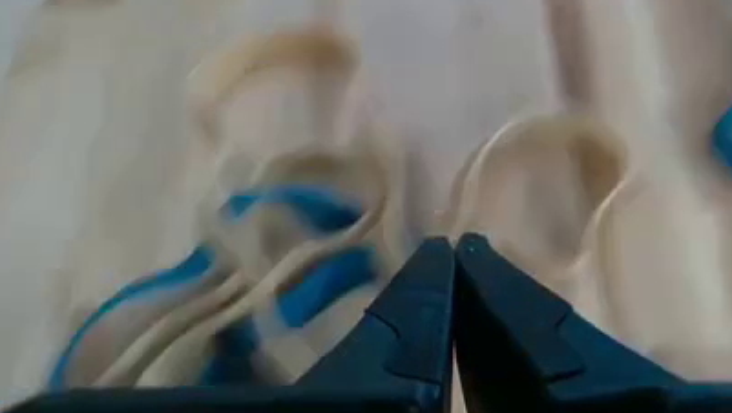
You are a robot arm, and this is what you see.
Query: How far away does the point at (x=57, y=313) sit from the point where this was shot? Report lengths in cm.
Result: 20.3 cm, roughly.
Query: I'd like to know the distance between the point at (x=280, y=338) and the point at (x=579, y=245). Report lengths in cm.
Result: Best guess: 10.5 cm.
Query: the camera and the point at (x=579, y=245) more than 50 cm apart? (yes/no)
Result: no
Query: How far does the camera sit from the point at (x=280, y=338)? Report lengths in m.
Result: I'd say 0.191 m.
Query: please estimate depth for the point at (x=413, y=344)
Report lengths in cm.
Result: 6.7 cm, roughly.
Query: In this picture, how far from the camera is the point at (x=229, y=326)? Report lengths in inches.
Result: About 7.3 in.
